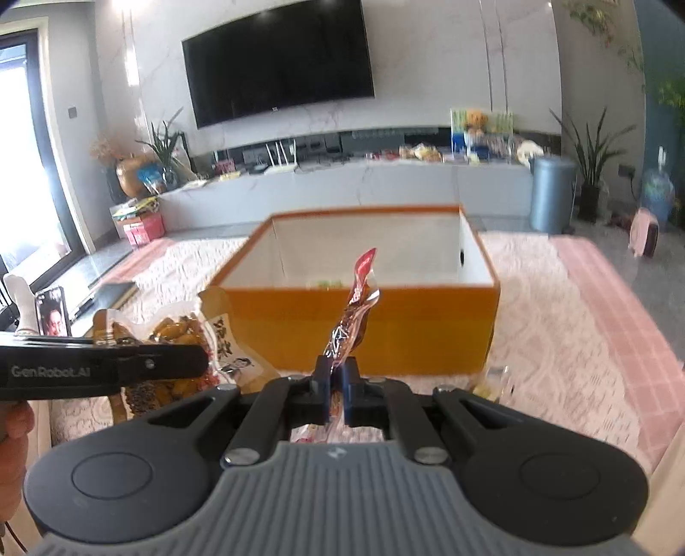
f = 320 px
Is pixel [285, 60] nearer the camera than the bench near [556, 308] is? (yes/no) no
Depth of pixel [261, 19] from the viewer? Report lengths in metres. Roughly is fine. Its depth is about 1.31 metres.
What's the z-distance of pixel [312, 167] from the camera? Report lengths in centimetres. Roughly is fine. I'd say 175 centimetres.
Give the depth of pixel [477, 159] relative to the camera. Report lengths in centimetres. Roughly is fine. The depth is 151 centimetres.
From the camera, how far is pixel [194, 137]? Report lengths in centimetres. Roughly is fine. Around 191 centimetres.
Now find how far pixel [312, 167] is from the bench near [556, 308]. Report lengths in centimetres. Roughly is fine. The distance is about 162 centimetres.
